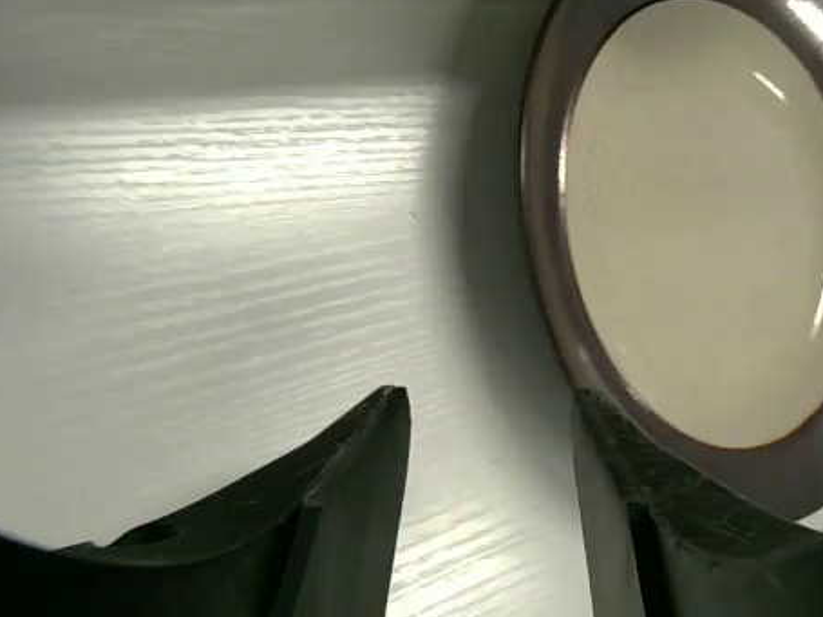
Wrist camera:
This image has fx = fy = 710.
> Should the end effector go left or right so it's aligned with the brown-rimmed plate at pixel <728, 205>? Tell me briefly.
From what I can see, right.
> Compute the depth of the brown-rimmed plate at pixel <728, 205> in camera coordinates. Answer in a sentence.
It's 0.286 meters away.
